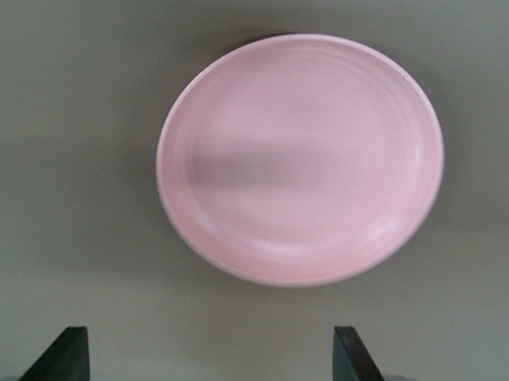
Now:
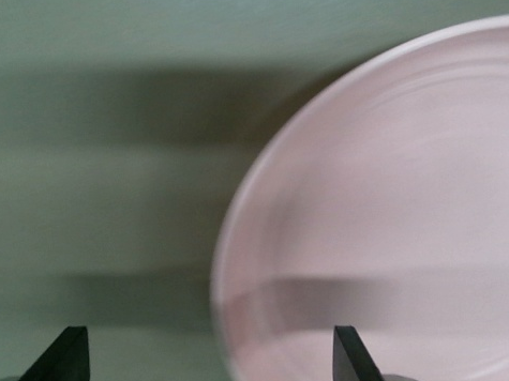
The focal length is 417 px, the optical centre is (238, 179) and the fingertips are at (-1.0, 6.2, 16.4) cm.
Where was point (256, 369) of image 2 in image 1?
[176, 200]
